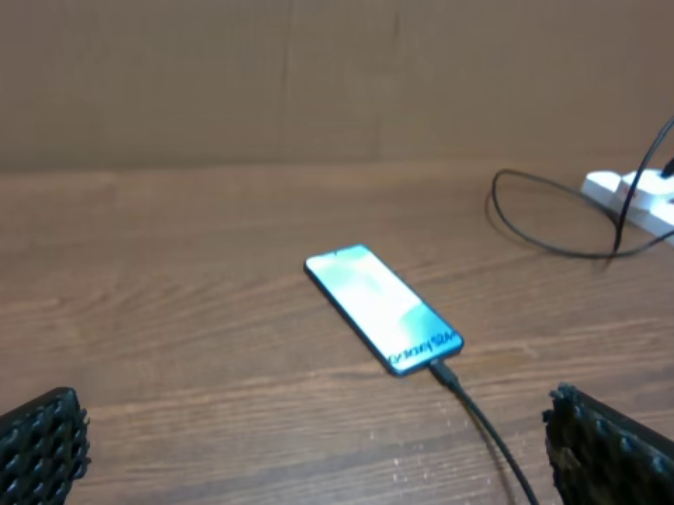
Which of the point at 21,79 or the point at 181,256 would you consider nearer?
the point at 181,256

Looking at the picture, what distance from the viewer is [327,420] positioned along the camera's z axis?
32.2 centimetres

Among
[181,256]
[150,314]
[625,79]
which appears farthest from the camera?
[625,79]

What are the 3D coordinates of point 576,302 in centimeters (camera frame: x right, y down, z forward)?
(23.7, 5.0, 46.9)

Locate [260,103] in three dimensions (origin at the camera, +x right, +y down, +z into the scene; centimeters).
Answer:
(-10.3, -20.0, 60.4)

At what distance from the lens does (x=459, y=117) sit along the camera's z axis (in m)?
0.706

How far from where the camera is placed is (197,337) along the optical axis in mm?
369

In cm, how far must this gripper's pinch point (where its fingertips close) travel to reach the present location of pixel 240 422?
23.9

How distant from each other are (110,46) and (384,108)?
1.195ft

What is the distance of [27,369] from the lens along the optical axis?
12.65 inches

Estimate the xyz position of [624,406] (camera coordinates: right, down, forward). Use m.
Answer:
(0.223, 0.120, 0.368)

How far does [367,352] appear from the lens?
0.380 m

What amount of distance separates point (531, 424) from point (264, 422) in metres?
0.195

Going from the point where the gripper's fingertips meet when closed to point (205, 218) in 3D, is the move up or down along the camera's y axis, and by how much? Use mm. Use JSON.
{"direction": "up", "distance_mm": 73}

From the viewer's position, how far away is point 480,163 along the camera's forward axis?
734 millimetres

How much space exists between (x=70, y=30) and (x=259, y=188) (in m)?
0.279

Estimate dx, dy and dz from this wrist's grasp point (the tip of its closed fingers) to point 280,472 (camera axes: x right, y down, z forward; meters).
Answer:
(-0.029, 0.106, 0.192)

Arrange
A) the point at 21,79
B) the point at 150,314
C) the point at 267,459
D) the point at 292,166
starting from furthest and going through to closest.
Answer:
the point at 292,166, the point at 21,79, the point at 150,314, the point at 267,459

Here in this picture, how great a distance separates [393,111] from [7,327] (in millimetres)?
541

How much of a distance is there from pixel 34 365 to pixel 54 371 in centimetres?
1.7

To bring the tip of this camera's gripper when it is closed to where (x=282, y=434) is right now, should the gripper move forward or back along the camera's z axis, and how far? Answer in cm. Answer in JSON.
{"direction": "forward", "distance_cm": 21.3}

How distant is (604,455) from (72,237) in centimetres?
49.8

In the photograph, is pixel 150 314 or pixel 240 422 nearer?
pixel 240 422

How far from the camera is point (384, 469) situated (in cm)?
29.8

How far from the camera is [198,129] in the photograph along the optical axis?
0.600 metres

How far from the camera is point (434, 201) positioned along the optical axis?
614mm

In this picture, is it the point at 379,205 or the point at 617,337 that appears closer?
the point at 617,337
